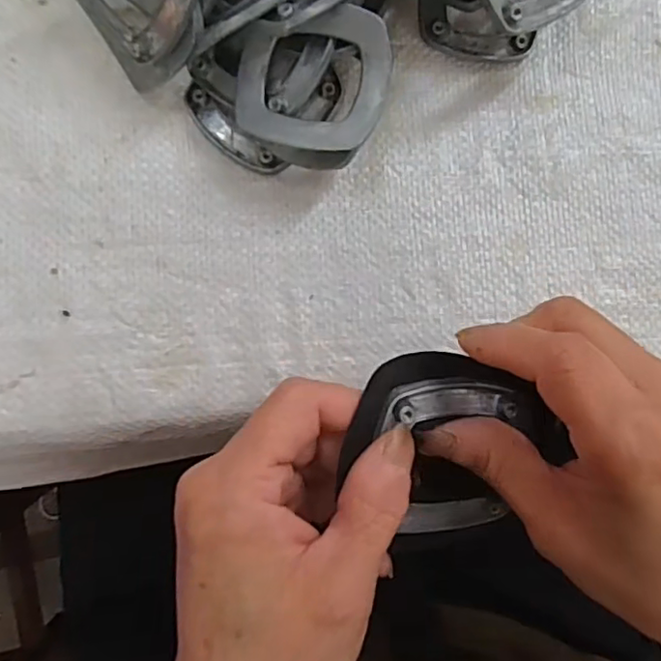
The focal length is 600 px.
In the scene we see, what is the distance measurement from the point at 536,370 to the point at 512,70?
16.1cm

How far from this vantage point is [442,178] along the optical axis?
26.0cm

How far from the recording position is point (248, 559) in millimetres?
174

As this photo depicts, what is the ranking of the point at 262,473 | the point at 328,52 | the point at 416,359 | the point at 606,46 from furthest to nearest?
1. the point at 606,46
2. the point at 328,52
3. the point at 416,359
4. the point at 262,473

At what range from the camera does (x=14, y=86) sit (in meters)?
0.26

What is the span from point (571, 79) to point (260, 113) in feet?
0.47

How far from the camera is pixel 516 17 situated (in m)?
0.21

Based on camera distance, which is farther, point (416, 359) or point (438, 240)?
point (438, 240)

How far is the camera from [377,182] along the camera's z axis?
0.26m

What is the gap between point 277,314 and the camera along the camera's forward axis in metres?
0.26

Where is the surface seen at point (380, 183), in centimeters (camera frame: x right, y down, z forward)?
(2.3, -6.7, 26.0)

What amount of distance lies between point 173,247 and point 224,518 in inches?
5.13

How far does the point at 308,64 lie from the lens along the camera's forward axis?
0.23m

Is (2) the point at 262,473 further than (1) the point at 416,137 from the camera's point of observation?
No

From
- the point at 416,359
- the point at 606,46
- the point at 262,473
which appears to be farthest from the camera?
the point at 606,46

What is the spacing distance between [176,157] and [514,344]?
16.9cm

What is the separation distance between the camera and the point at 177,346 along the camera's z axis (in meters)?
0.26

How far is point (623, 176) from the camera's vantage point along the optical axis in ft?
0.85

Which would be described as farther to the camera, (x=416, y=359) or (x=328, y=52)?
(x=328, y=52)

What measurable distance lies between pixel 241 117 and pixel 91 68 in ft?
0.25

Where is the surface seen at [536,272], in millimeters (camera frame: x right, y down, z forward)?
(94, -27, 259)

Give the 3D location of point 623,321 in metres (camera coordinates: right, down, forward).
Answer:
(0.134, -0.005, 0.259)

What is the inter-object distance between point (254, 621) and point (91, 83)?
0.731ft
